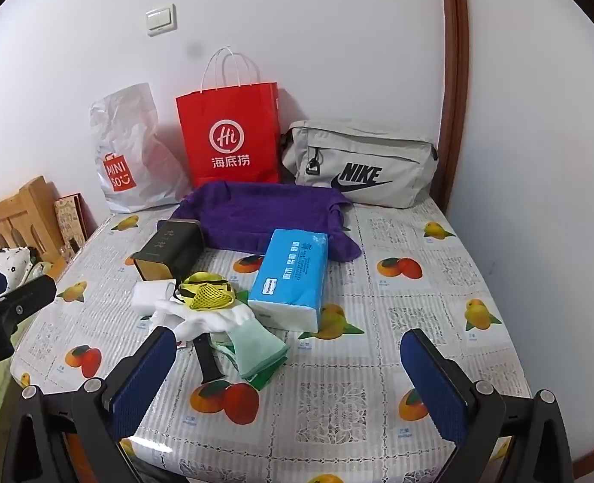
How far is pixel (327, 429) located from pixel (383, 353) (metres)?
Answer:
0.122 metres
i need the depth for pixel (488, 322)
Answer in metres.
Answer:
0.323 metres
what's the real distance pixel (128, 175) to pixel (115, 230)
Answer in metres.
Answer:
0.147 metres
